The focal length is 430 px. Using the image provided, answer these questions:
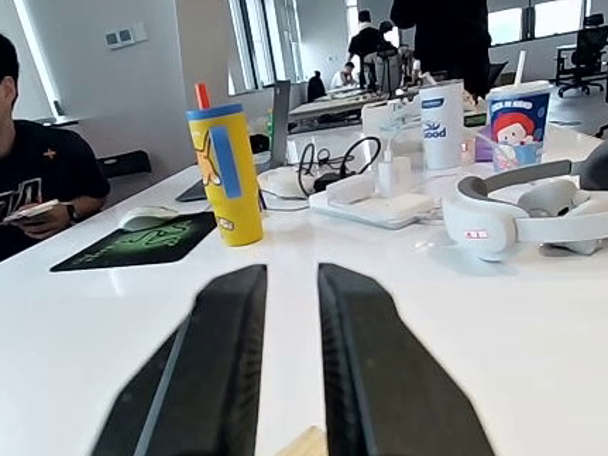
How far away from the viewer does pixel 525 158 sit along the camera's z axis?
715mm

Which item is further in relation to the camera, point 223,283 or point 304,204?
point 304,204

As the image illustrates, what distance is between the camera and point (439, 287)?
17.29 inches

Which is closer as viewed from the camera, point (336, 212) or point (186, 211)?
point (336, 212)

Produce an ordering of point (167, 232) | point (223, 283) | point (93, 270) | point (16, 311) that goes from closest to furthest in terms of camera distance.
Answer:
point (223, 283)
point (16, 311)
point (93, 270)
point (167, 232)

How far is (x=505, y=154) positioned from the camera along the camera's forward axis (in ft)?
2.389

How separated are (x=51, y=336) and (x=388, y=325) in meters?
0.501

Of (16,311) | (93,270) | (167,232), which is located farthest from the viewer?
(167,232)

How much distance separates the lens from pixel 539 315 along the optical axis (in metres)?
0.364

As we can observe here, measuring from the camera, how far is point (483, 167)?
2.902 feet

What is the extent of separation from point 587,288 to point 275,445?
31.0 cm

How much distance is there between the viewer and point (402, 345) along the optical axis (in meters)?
0.070

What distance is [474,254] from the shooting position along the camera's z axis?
477 mm

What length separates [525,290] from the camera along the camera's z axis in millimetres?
407

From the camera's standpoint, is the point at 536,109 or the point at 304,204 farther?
the point at 304,204

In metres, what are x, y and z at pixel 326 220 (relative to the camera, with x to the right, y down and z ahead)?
(0.037, -0.011, 0.720)

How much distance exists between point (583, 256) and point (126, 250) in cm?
65.9

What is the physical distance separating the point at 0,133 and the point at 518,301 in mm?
1188

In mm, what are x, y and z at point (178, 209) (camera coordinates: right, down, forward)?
(-288, -42, 971)

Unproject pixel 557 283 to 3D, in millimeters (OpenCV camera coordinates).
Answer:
(235, 52, 409)

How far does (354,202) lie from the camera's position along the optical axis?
2.273 feet

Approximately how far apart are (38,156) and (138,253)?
0.668m

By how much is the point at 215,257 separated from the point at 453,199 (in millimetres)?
340
